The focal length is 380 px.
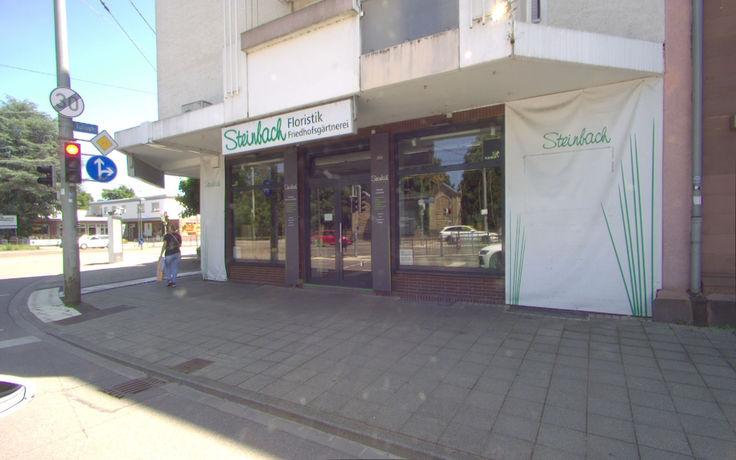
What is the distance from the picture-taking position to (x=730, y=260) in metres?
4.89

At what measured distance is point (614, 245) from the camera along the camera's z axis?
18.2 feet

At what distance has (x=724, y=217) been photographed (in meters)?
4.90

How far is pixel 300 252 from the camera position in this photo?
28.2 ft

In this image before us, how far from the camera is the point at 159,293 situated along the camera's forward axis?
8822 millimetres

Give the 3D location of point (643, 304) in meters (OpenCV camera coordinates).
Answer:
(3.89, 0.92, 5.34)

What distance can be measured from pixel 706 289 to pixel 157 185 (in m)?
13.3

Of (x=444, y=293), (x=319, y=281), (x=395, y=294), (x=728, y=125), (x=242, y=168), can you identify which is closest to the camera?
(x=728, y=125)

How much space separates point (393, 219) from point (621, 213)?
12.2ft

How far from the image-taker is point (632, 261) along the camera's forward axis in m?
5.41

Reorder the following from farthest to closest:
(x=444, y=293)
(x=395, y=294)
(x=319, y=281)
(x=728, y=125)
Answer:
1. (x=319, y=281)
2. (x=395, y=294)
3. (x=444, y=293)
4. (x=728, y=125)

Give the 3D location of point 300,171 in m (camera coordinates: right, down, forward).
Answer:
(-1.54, -1.42, 8.52)

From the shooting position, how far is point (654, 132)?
17.2 feet

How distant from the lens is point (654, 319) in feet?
17.4

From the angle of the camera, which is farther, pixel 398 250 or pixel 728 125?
pixel 398 250

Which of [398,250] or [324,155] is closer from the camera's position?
[398,250]

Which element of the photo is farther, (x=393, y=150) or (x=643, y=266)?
(x=393, y=150)

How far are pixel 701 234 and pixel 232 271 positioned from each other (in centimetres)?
941

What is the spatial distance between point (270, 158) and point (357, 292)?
387cm

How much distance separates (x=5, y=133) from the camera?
150 ft

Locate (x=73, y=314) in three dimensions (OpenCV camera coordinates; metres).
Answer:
(-5.66, 1.44, 7.21)

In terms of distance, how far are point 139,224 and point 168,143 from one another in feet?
219

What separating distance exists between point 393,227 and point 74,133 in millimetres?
7060
